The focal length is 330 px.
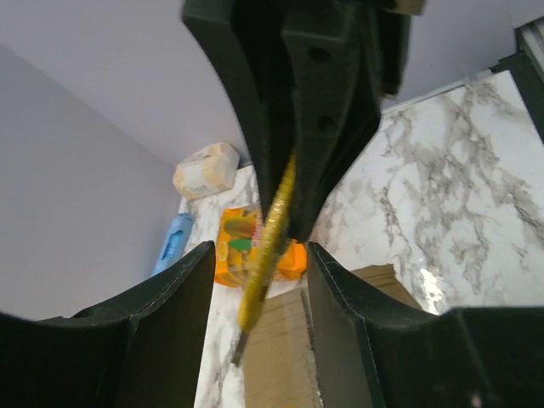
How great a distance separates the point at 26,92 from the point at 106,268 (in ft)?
1.138

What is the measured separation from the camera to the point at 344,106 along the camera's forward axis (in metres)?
0.118

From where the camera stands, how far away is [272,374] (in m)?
0.290

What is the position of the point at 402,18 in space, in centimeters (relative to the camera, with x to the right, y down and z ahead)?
(4.8, -7.0, 12.2)

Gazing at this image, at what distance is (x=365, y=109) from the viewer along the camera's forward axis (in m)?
0.155

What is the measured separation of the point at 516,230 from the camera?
39.7cm

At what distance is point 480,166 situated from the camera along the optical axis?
45.7cm

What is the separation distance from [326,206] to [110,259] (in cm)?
43.3

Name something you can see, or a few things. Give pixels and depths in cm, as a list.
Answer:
- box [285,358]: 29.0 cm
- knife [268,246]: 16.6 cm

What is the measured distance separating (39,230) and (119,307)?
59.4 centimetres

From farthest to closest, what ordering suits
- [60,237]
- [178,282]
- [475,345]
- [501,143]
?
[60,237]
[501,143]
[178,282]
[475,345]

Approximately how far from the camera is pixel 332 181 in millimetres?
179

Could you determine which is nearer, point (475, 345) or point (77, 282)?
point (475, 345)

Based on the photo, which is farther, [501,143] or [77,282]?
[77,282]

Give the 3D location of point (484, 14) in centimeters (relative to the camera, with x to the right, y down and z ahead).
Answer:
(32.3, -29.6, 50.5)

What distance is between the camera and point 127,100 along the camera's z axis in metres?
0.677

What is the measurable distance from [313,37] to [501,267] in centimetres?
40.7

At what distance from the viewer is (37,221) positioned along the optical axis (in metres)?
0.554
